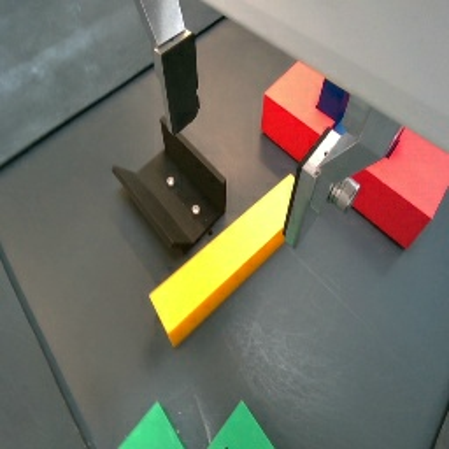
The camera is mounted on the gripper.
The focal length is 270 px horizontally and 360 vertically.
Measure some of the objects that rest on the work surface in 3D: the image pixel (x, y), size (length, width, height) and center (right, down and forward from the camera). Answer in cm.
yellow rectangular block: [197, 288], [19.3, 4.3, 3.7], [1.3, 2.8, 31.0] cm
black metal bracket: [181, 195], [12.1, 8.6, 4.8], [-7.0, -3.4, 34.4] cm

